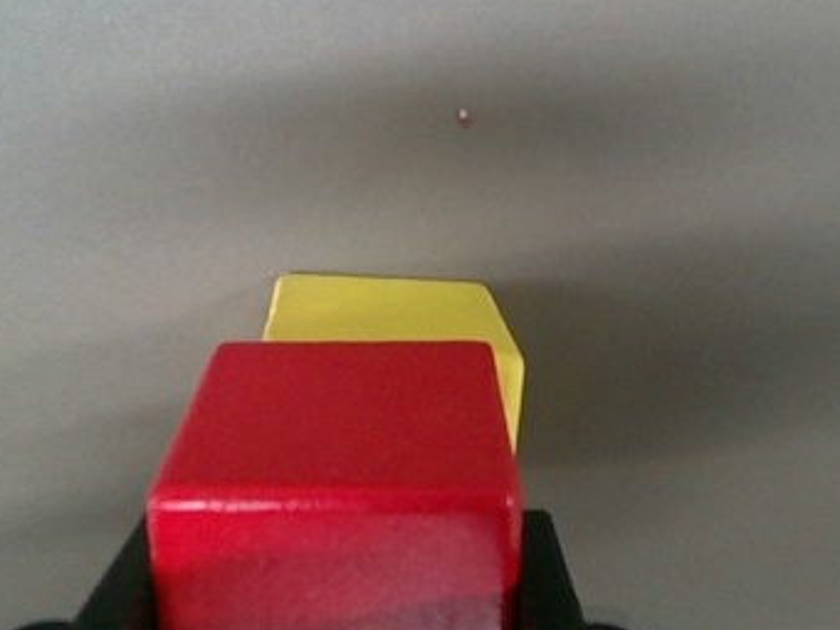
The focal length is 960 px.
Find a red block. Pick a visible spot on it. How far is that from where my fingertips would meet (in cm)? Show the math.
Where the fingertips would meet: pixel (345, 560), depth ≈ 16.4 cm
Red block: pixel (334, 497), depth ≈ 12.8 cm
Forward = object depth − fingertip depth = 12.8 − 16.4 = -3.6 cm
Right of the fingertips ≈ 0.1 cm
Down from the fingertips ≈ -2.2 cm
Distance = √(forward² + right² + down²) = √((-3.6)² + 0.1² + (-2.2)²) = 4.2 cm
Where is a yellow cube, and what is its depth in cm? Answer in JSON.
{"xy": [312, 305], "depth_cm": 20.8}
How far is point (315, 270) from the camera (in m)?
0.224
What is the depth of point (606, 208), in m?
0.225
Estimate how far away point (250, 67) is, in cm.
21.3
